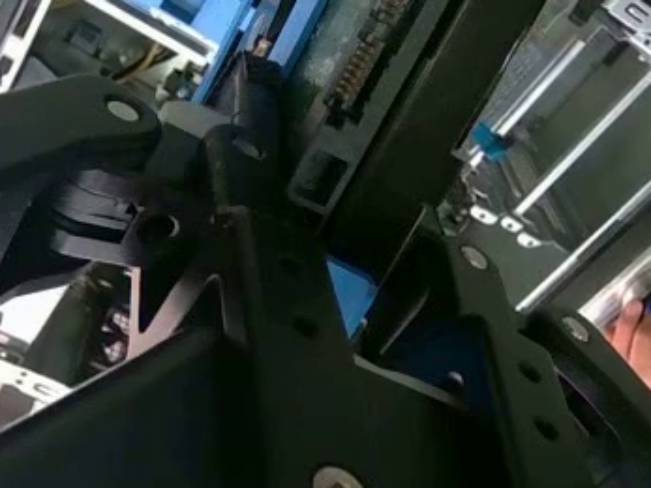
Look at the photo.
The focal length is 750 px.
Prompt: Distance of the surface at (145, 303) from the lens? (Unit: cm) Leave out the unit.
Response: 10.7

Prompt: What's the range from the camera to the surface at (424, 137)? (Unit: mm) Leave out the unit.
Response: 120

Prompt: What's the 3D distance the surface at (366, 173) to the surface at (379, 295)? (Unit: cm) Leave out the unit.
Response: 2.3

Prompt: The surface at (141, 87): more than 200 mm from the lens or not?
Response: Yes

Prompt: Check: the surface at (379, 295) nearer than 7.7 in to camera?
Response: Yes

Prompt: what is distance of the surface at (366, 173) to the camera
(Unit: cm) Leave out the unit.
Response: 12.1

